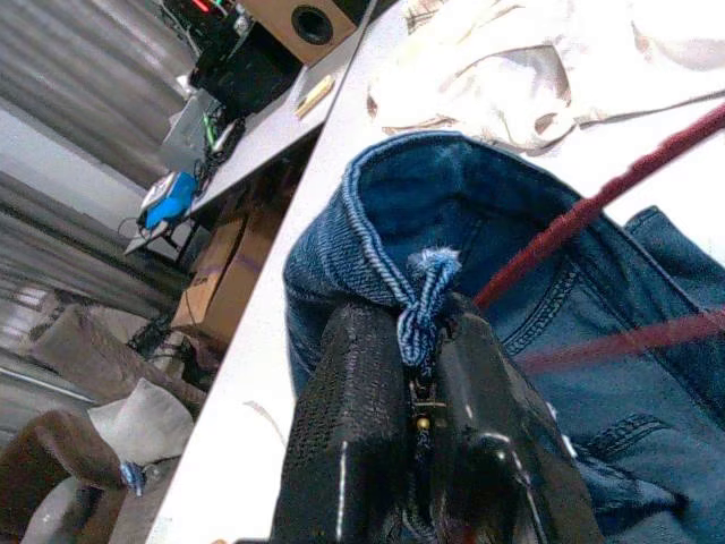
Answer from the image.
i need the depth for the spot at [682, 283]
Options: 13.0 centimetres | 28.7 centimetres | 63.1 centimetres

28.7 centimetres

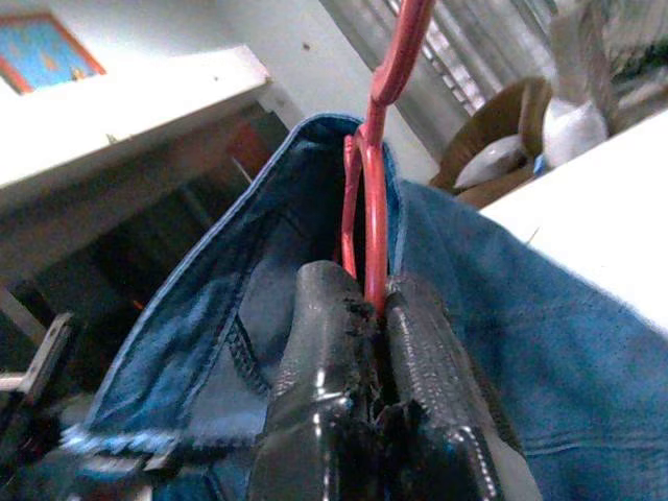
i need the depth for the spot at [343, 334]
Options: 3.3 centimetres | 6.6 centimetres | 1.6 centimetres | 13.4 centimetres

6.6 centimetres

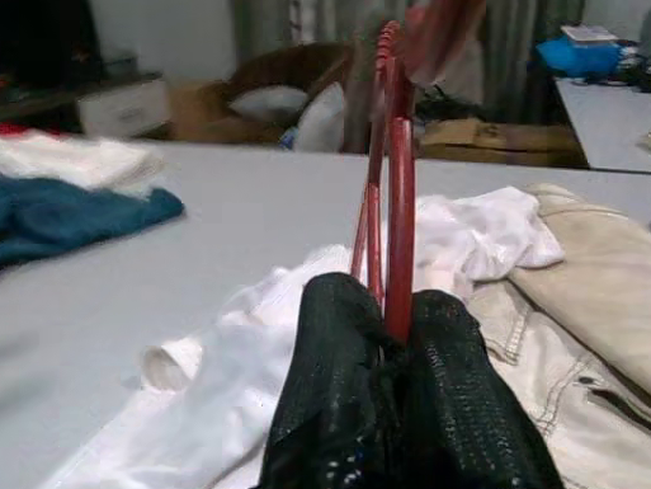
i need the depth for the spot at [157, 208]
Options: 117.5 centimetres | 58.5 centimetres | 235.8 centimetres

58.5 centimetres

